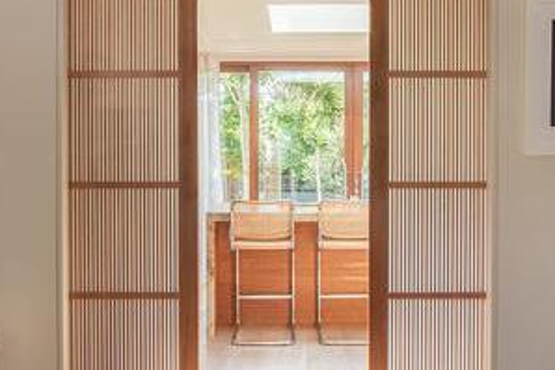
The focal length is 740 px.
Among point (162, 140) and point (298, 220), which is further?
point (298, 220)

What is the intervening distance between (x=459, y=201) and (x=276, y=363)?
193cm

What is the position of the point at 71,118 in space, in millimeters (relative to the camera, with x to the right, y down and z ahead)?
(-928, -303, 3340)

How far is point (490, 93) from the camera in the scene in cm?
328

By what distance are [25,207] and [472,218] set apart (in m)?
1.99

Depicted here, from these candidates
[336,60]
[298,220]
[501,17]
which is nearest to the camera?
[501,17]

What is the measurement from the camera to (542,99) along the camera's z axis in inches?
127

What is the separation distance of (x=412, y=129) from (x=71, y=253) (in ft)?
5.38

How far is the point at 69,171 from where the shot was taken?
3.35 m

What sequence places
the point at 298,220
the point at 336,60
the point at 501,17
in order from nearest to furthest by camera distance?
1. the point at 501,17
2. the point at 298,220
3. the point at 336,60

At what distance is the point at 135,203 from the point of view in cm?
336

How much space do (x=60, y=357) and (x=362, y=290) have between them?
112 inches

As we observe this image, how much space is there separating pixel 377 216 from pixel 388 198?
10 centimetres

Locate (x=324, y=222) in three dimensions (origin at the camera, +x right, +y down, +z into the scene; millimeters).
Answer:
(348, 271, 5447)

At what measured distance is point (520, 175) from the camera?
3.25 metres

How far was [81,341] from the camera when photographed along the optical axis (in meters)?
3.38

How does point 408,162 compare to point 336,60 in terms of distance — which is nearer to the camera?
point 408,162

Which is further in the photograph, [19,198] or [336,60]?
[336,60]

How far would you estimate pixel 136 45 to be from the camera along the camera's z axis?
332 cm

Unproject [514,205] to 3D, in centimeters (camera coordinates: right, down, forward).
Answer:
(104, 9, 326)

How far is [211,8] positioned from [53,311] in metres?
3.30

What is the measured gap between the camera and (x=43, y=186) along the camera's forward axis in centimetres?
324

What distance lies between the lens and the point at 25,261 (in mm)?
3265
